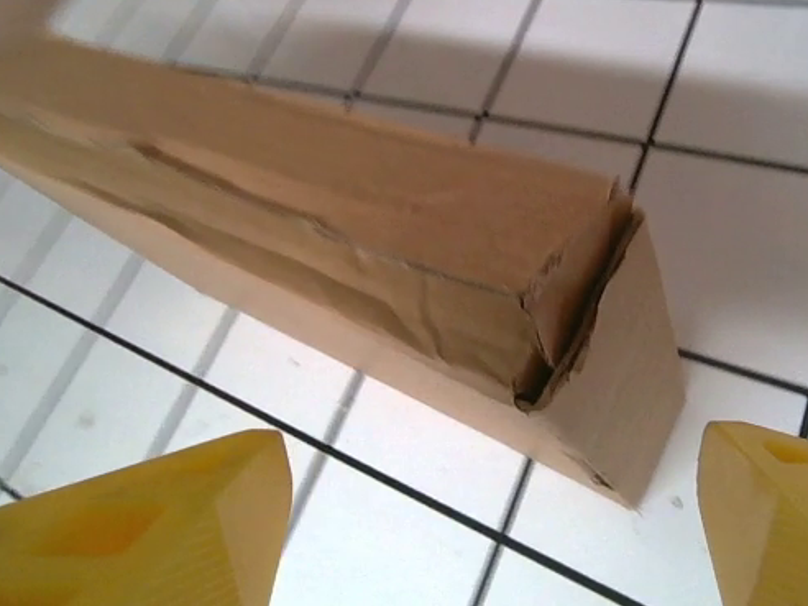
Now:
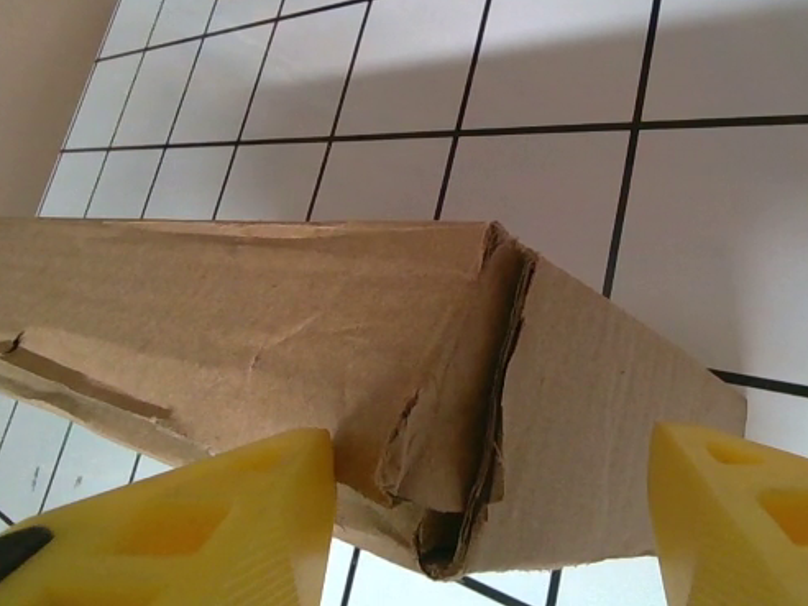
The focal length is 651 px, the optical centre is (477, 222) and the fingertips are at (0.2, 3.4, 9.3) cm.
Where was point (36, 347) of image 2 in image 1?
[178, 154]
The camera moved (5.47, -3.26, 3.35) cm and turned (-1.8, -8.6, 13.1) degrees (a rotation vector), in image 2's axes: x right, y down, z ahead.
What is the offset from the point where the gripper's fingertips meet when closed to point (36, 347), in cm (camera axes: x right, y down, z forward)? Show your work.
Match in image 1: (178, 154)
Lens distortion: small
Corrected for the turn = (178, 154) rotated by (1.8, 8.6, -13.1) degrees = (279, 193)
Shift in x = 279 - 36 = 243 px
Pixels from centre = 279 - 477 = -198 px
Depth = (focal length · move right - pixels from centre · move ahead) / shift = (651 · 5.47 - (-198) · 3.35) / 243 = (3560.97 - (-663.3)) / 243 = 4224.27 / 243 = 17.4 cm
Right of the camera = (x - centre x) · depth / focal length = (36 - 477) · 17.4 / 651 = -11.8 cm
Down from the camera = (y - centre y) · depth / focal length = (347 - 222) · 17.4 / 651 = 3.3 cm
Offset = (right, down, depth) - fingertips = (-11.8, 3.3, 17.4) - (0.2, 3.4, 9.3) = (-12.0, -0.1, 8.1) cm
Between the fingers? no
